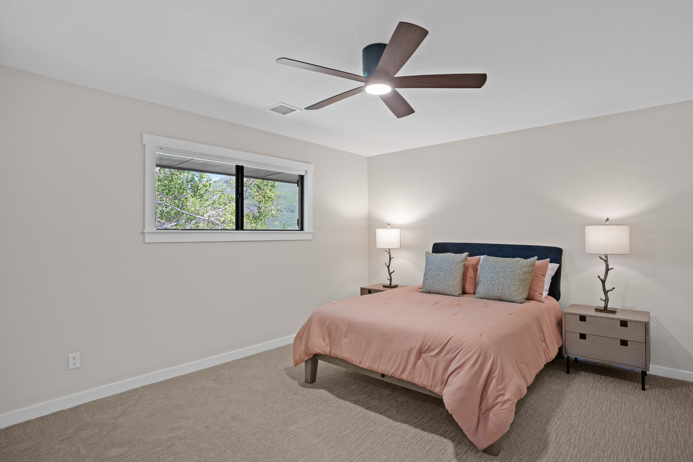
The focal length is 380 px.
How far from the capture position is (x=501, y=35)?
220cm

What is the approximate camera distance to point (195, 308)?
3574 mm

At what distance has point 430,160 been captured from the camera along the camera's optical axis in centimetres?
493

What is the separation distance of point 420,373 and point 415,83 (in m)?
1.83

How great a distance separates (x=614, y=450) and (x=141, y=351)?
347 centimetres

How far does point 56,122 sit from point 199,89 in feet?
3.44

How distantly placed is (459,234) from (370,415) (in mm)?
2690

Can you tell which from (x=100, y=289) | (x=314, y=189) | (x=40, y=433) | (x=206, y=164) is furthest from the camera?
(x=314, y=189)

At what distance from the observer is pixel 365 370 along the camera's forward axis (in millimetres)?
2793

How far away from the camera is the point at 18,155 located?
8.57ft

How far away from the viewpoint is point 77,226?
2.87 meters

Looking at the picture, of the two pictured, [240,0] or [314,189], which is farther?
[314,189]

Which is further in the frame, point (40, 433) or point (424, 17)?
point (40, 433)

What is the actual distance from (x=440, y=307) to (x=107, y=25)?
300 cm

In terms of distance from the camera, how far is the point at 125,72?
2670mm

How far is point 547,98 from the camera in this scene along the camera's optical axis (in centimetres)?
318

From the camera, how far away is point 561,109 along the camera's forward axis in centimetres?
345

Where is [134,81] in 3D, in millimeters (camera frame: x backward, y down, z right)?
(-2818, -1125, -1589)

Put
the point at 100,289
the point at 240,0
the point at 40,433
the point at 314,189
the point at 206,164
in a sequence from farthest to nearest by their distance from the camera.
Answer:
the point at 314,189
the point at 206,164
the point at 100,289
the point at 40,433
the point at 240,0

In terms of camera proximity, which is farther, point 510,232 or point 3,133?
point 510,232

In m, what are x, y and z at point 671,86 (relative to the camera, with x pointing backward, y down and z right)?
(-2.90, -1.12, 2.51)

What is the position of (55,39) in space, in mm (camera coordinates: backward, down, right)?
(-2223, -1130, -1723)

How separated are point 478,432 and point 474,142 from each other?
335 cm
